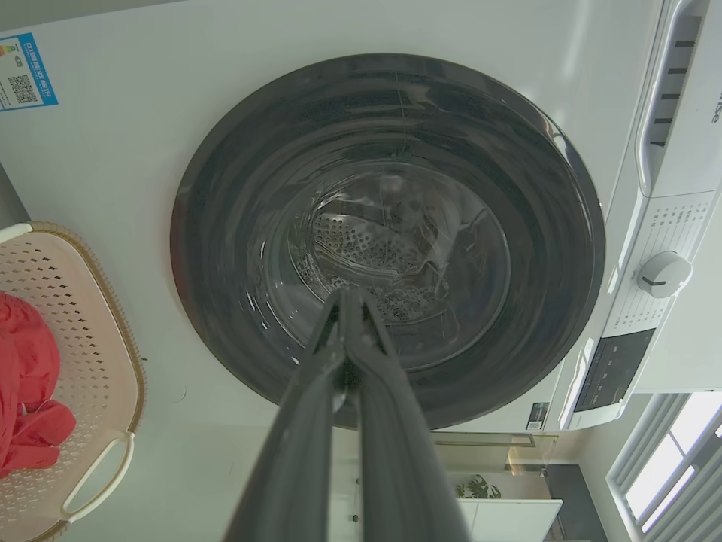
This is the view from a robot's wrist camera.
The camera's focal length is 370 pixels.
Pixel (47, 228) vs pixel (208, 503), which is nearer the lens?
pixel (47, 228)
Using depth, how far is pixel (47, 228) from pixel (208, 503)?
35.4 inches
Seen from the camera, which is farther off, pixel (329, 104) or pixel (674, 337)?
pixel (674, 337)
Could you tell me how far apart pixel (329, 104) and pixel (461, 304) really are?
11.4 inches
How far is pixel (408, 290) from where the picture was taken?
19.8 inches
